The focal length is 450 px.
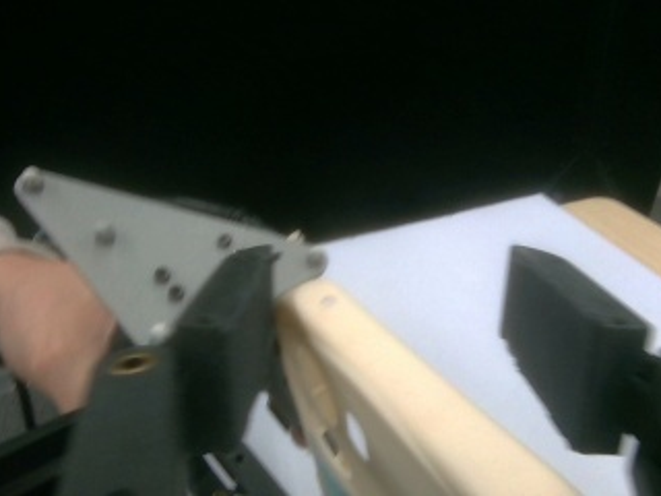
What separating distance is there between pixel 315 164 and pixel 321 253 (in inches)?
38.96

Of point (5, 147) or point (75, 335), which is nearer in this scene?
point (75, 335)

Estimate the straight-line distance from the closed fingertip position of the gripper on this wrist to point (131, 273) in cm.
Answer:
7.4

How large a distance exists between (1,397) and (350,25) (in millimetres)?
1503

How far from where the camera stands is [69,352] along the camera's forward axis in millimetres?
166

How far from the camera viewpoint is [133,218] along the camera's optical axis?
13.8 centimetres

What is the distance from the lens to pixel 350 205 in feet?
3.958

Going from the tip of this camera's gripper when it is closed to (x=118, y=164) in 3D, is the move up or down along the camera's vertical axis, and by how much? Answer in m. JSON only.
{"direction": "up", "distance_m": 0.175}

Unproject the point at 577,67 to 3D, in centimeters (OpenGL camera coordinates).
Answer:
(72.7, 53.2, -128.1)

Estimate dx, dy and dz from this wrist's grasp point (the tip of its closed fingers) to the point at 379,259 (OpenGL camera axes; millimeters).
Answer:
(39, -6, -373)

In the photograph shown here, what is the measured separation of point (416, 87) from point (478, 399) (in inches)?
38.85

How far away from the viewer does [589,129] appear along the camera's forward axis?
1321mm

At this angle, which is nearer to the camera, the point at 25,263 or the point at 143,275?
the point at 143,275

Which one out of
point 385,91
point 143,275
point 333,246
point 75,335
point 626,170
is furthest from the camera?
point 626,170

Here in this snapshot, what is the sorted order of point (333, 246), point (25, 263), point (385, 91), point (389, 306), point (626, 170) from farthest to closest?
point (626, 170), point (385, 91), point (333, 246), point (389, 306), point (25, 263)

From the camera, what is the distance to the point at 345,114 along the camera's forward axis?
1096 millimetres

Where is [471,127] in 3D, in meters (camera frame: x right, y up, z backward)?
(0.410, 0.349, -1.278)

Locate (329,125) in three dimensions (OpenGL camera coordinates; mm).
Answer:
(-1, 298, -1090)

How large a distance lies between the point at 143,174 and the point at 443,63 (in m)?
0.785

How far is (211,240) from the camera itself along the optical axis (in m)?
0.143

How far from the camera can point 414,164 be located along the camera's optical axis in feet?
4.084

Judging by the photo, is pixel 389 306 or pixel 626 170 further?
pixel 626 170

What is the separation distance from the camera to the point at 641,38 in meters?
1.115

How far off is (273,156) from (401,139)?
35.9cm

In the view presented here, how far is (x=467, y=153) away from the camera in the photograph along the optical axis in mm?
1309

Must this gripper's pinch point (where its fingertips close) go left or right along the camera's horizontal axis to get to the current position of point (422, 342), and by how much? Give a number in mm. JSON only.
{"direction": "right", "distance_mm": 64}

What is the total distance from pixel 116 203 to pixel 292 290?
0.193ft
